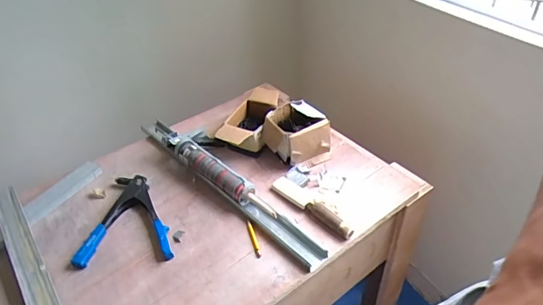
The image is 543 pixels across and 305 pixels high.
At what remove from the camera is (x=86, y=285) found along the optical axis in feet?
2.606

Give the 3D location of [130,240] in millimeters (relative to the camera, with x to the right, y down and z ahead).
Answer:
(-299, 185, 878)

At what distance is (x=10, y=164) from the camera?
135.9cm

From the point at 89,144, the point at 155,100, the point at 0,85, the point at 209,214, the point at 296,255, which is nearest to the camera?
the point at 296,255

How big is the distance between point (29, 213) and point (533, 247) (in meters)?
0.968

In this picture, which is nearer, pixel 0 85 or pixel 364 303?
pixel 0 85

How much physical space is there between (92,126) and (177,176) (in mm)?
457

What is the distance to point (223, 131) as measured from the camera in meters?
1.003

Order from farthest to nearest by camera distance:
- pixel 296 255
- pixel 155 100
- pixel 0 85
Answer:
pixel 155 100 > pixel 0 85 > pixel 296 255

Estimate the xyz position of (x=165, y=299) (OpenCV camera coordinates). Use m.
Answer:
(-0.197, 0.274, 0.773)

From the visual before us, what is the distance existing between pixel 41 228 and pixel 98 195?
0.134 m

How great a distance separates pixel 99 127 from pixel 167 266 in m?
0.657

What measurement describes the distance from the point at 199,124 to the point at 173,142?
5.50 inches

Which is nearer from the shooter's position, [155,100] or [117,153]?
[117,153]

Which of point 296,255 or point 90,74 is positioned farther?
point 90,74

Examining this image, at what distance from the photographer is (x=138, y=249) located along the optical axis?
860 mm

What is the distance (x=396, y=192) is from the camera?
0.948 m

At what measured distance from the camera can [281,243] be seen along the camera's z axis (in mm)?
845

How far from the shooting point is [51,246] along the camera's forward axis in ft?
2.847

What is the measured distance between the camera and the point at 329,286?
92.1cm

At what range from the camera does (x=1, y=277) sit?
2.651 feet

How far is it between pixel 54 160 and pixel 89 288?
762 millimetres

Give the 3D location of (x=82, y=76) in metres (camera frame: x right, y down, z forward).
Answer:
(-0.490, -0.198, 1.078)
